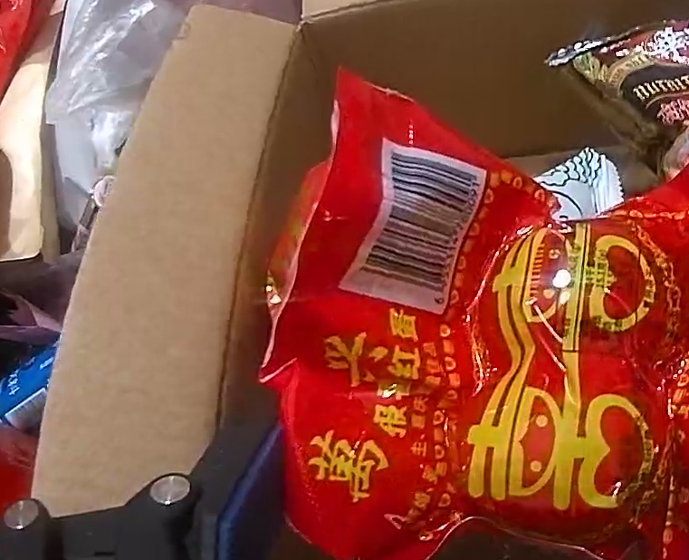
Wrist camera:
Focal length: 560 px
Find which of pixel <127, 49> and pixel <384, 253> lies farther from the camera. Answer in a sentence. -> Checking pixel <127, 49> against pixel <384, 253>, the farther from the camera turns out to be pixel <127, 49>.
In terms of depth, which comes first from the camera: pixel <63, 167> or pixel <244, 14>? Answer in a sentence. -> In this photo, of pixel <63, 167> and pixel <244, 14>, the one closer to the camera is pixel <244, 14>.
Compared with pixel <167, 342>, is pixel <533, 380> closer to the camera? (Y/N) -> Y
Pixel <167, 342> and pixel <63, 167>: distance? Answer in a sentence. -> A string stretched from pixel <167, 342> to pixel <63, 167> would measure 0.152 m.
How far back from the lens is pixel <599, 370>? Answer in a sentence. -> Pixel <599, 370> appears at a camera distance of 0.083 m.
